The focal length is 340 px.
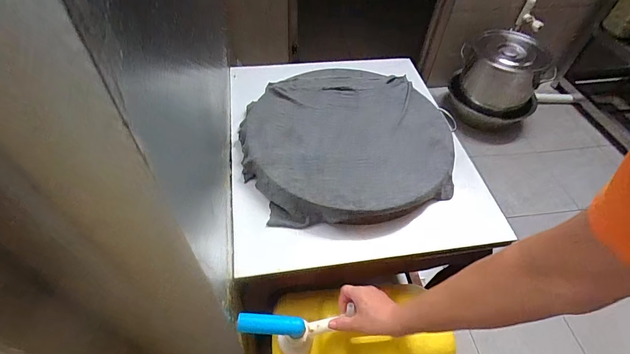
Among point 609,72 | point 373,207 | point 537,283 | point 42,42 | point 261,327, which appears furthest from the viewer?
point 609,72

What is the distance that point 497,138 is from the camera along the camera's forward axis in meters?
1.639

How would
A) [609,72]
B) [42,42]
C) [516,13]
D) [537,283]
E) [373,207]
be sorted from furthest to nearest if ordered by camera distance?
1. [609,72]
2. [516,13]
3. [42,42]
4. [373,207]
5. [537,283]

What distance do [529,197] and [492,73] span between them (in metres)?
0.517

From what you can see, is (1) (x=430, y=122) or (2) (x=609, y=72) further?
(2) (x=609, y=72)

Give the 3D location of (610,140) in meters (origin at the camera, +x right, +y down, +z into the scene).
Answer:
(1.395, -0.171, 1.624)

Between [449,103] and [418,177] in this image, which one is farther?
[449,103]

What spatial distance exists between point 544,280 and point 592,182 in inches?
56.15

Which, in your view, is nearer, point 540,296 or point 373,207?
point 540,296

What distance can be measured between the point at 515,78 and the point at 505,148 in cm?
34.7

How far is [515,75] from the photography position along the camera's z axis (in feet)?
4.441

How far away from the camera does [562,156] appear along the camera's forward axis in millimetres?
1563

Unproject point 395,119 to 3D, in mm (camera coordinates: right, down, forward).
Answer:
(169, -121, 723)

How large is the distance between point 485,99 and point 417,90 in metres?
0.972

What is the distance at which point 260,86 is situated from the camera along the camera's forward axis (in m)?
0.979

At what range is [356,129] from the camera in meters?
0.710

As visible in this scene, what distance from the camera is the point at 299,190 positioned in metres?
0.607

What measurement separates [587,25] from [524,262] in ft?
5.775

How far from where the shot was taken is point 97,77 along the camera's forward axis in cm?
73.7

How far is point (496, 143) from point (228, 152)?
53.03 inches

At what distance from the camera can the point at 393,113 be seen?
73.5cm

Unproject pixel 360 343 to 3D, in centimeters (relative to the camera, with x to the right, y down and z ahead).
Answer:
(8.2, 29.8, 61.5)

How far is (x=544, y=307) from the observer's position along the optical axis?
0.351m
